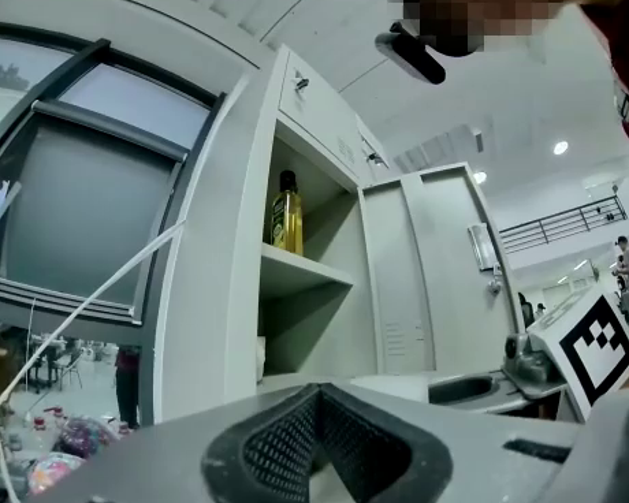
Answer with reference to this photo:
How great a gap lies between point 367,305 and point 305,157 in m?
0.326

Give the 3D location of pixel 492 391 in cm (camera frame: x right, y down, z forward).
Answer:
(14.5, 10.6, 11.0)

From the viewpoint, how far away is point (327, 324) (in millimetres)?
452

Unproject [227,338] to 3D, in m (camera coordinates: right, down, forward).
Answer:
(-0.075, 0.072, 0.157)

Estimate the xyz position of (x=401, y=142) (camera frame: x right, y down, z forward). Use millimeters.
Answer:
(806, -1044, 1802)

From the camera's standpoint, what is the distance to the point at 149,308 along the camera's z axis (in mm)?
623

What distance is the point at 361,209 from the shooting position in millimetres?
467

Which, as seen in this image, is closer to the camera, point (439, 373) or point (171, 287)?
point (439, 373)

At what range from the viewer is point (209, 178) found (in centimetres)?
44.3

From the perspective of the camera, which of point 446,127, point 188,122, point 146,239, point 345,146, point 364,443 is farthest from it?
point 446,127

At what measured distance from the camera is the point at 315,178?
1.577ft

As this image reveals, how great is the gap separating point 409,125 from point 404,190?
72.52 inches

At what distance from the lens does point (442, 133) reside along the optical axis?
1.586 meters

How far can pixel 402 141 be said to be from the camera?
1792mm

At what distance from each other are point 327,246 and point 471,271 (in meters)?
0.331

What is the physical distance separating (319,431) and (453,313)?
0.329 metres

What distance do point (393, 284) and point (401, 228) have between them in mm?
121

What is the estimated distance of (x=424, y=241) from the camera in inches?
14.88

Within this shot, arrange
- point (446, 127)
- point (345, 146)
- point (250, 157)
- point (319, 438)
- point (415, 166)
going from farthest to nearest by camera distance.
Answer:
1. point (415, 166)
2. point (446, 127)
3. point (345, 146)
4. point (250, 157)
5. point (319, 438)

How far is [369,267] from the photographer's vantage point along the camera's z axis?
40.7cm

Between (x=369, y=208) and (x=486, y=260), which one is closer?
(x=486, y=260)

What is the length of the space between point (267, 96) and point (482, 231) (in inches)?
18.38

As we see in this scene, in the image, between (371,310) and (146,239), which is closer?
(371,310)
